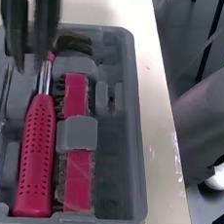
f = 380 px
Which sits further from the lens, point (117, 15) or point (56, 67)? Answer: point (117, 15)
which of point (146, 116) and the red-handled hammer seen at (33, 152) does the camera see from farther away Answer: point (146, 116)
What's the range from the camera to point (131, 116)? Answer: 0.284 m
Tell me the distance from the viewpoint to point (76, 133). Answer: 0.263 m
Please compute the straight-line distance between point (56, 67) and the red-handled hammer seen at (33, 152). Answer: 0.090 m
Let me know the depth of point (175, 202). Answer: 0.253 m
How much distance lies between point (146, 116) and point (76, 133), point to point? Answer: 0.065 m
